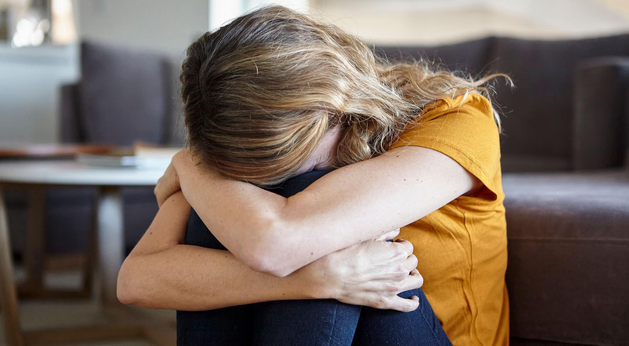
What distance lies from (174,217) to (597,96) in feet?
4.48

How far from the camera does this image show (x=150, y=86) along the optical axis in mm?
2387

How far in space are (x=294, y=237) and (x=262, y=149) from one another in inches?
4.5

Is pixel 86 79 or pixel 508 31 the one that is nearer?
pixel 86 79

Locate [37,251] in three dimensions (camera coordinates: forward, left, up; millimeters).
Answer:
(1577, 910, -258)

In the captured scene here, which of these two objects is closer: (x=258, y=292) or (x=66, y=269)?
(x=258, y=292)

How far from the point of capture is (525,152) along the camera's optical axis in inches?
76.8

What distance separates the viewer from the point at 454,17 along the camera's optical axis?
12.0ft

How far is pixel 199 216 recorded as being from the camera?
66 centimetres

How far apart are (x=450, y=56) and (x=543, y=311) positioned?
1447 mm

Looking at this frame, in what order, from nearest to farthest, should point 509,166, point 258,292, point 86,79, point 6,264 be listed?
point 258,292, point 6,264, point 509,166, point 86,79

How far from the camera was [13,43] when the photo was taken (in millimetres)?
2918

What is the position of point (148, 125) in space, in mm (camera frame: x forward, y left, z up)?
(2350, 811, 235)

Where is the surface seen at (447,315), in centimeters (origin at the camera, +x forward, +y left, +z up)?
(69, -19, -20)

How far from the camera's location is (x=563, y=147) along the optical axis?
1.89 meters

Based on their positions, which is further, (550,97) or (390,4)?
(390,4)

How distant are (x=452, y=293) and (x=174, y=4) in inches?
130

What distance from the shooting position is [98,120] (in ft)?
7.21

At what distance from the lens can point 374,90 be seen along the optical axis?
637 mm

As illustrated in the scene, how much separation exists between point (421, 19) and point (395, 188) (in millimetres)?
3555

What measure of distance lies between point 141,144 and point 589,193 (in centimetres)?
113

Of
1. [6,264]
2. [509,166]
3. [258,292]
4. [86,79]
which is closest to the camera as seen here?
[258,292]

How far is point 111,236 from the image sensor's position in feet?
4.23
